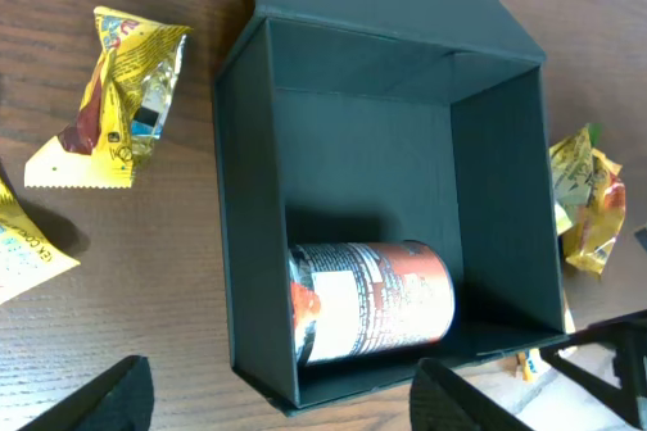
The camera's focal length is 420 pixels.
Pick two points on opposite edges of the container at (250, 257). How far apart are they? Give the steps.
Actual size ~ 21.3 cm
Opposite edges: (221, 210), (557, 187)
Size in pixels = sqrt((557 - 221)**2 + (210 - 187)**2) = 337 px
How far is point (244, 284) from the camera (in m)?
0.232
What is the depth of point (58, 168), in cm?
20.4
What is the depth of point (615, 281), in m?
0.423
